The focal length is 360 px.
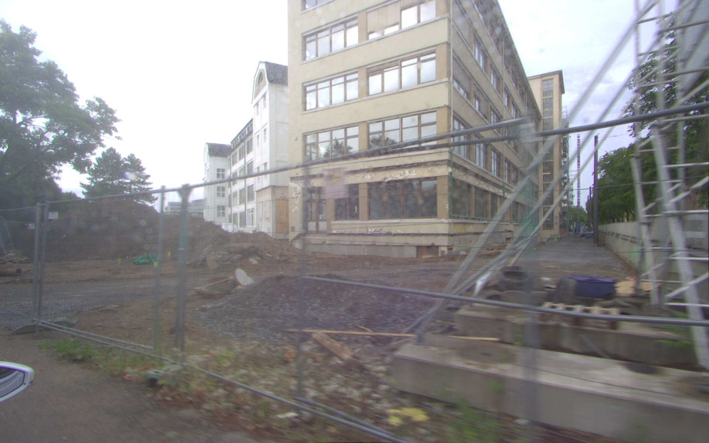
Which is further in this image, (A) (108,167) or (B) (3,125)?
(A) (108,167)

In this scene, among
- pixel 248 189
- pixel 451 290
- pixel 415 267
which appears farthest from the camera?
pixel 248 189

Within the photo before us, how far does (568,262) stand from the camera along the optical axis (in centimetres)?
1744

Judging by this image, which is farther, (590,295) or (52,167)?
(52,167)

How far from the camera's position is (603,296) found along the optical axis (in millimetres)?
5773

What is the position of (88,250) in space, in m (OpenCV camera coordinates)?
(-13.44, 1.07, 18.28)

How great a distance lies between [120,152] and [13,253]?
7066cm

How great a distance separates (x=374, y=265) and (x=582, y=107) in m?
12.9

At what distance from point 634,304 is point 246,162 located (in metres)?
65.7

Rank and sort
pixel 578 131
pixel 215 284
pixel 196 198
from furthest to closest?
pixel 215 284, pixel 196 198, pixel 578 131

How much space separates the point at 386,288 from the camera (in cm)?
702

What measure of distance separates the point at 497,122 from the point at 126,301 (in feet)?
26.1

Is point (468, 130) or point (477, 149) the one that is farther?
point (477, 149)

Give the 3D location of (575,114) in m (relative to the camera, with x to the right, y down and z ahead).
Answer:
(1.73, -0.86, 2.85)

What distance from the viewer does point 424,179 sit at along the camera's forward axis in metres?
23.7

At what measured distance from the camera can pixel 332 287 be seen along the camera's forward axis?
7.03 m

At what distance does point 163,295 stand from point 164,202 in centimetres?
546

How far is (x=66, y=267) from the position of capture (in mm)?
14564

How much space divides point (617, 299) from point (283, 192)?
3797 centimetres

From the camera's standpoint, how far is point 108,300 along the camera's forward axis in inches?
322

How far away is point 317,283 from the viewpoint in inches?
282

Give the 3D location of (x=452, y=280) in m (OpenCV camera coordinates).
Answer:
(2.86, 1.47, 10.57)

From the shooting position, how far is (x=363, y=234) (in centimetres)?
2601
